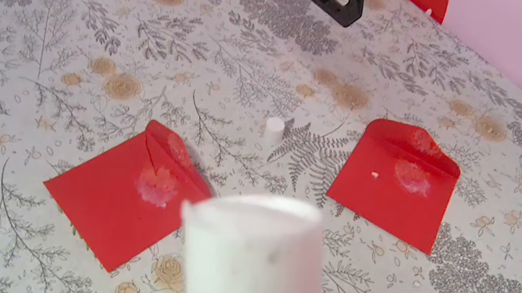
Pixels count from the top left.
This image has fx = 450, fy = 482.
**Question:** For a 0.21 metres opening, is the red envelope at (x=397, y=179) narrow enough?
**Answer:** yes

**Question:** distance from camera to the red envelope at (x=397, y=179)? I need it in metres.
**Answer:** 0.451 metres

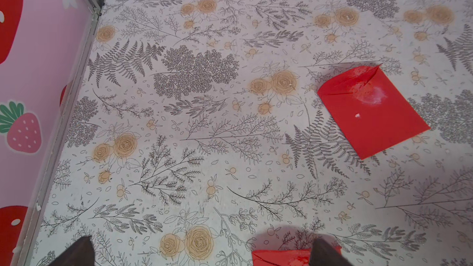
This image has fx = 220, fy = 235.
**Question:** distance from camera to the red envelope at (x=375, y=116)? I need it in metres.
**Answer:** 0.311 metres

